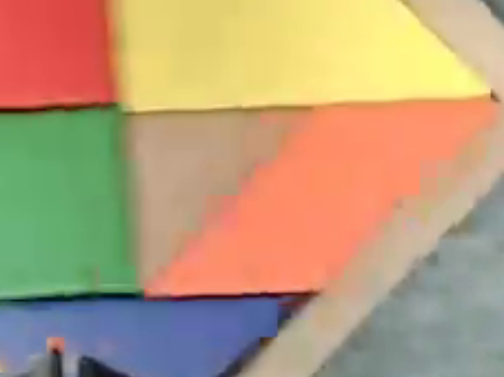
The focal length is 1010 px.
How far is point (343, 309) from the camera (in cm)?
19.1
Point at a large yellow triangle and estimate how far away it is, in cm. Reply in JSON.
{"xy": [243, 5], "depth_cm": 17.7}
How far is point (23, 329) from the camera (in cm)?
19.1
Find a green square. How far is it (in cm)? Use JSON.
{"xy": [34, 178], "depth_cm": 18.2}
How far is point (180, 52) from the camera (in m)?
0.179
